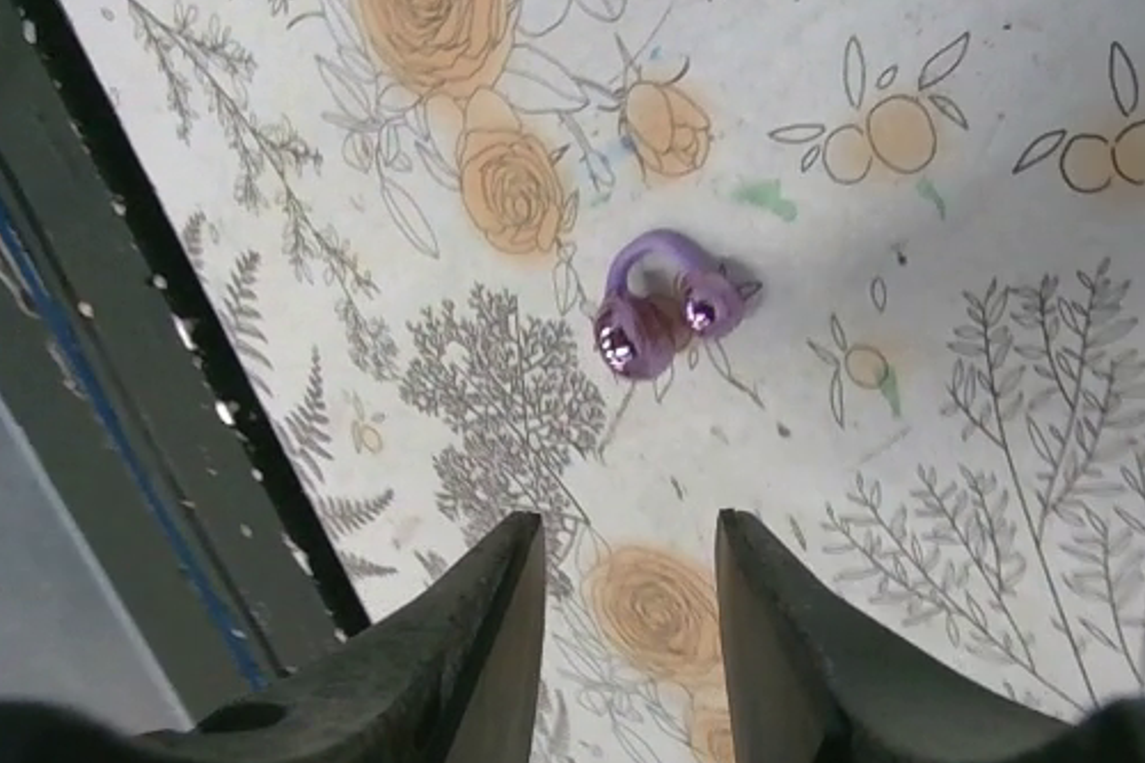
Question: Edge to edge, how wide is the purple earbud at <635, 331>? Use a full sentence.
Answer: The estimated width of the purple earbud at <635, 331> is 2.7 centimeters.

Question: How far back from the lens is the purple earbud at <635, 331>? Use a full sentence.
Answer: The z-distance from the camera to the purple earbud at <635, 331> is 19.1 centimeters.

